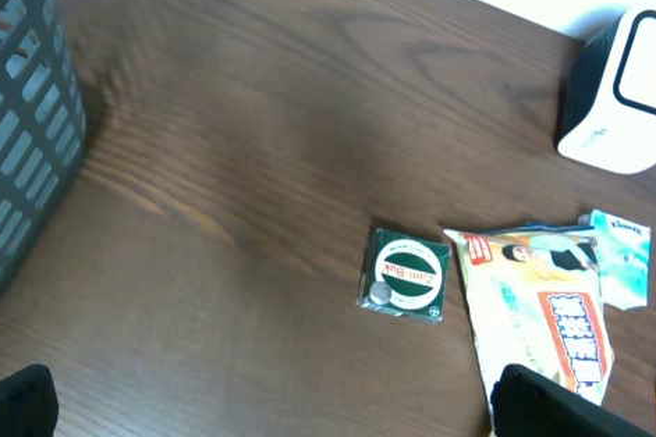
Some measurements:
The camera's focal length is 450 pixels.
In the photo, the green packet is found to the right of the gripper.
Measured along the approach axis, the fingertips are short of the green packet by 24.2 centimetres.
